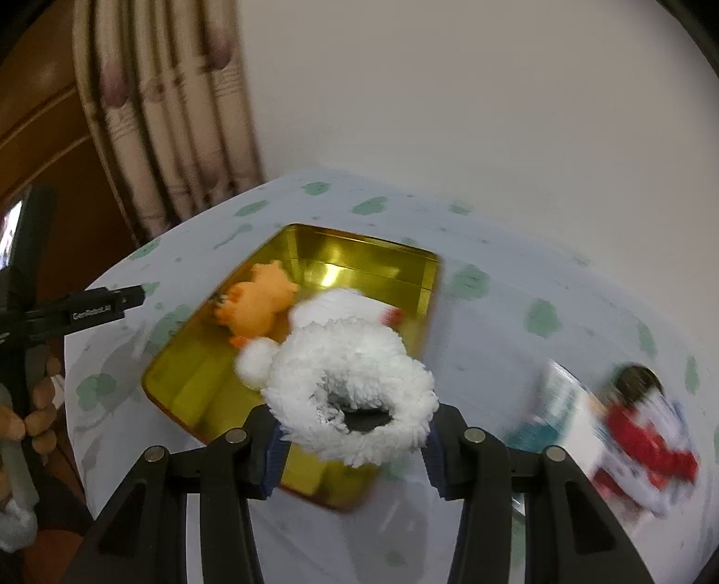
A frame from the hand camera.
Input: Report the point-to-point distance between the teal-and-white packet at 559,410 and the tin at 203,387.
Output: approx 0.289m
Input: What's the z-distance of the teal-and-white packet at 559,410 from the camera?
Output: That's 0.166m.
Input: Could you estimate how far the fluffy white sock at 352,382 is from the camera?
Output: It's about 0.086m away.
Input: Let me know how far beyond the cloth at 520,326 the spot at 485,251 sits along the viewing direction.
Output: Depth difference is 0.088m.
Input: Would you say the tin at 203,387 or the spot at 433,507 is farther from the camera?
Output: Farther: the tin at 203,387
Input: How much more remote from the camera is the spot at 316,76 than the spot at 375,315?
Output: by 0.230m
